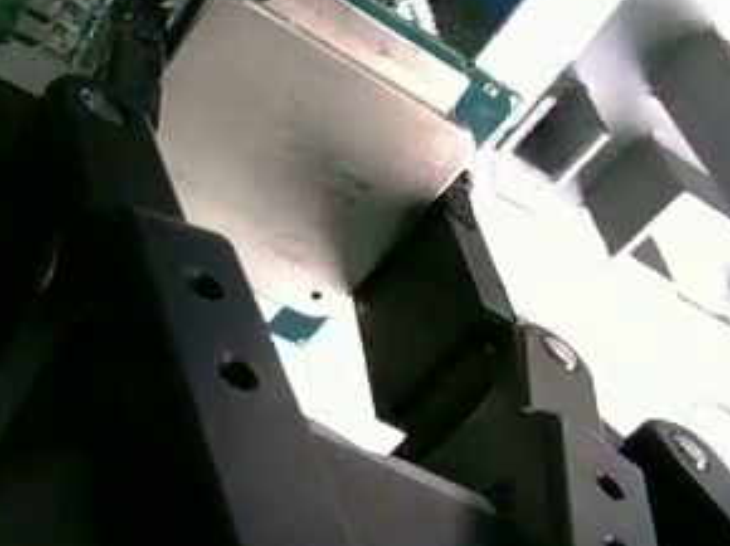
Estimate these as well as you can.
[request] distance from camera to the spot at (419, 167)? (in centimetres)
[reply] about 14.8 centimetres
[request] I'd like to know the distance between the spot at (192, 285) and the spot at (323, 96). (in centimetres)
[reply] about 5.6 centimetres
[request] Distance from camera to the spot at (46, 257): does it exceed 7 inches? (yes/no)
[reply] no
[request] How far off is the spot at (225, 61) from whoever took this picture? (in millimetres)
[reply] about 134 millimetres
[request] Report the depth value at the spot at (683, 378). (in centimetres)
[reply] about 51.7 centimetres
